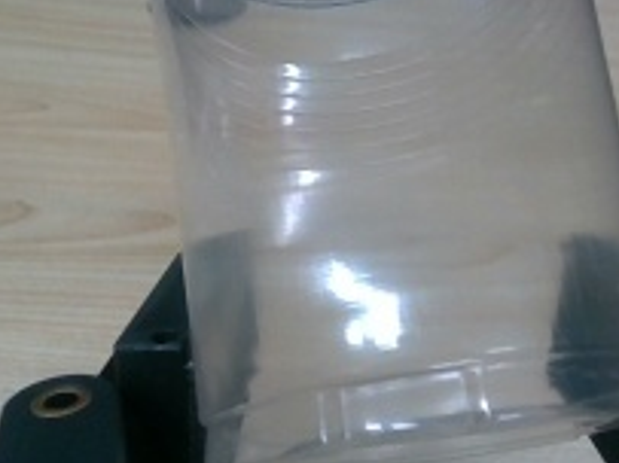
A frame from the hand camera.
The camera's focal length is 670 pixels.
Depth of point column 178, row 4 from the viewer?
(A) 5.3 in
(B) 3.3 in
(B)

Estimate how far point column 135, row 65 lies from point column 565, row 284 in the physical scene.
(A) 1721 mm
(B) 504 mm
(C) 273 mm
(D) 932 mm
(C)

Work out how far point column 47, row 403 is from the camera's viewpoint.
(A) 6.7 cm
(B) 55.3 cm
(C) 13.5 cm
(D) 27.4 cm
(A)

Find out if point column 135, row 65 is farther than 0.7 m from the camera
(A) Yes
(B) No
(B)

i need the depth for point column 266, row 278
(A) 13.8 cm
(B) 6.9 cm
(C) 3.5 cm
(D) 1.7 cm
(B)

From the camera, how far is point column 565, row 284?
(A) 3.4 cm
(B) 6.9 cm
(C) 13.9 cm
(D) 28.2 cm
(B)

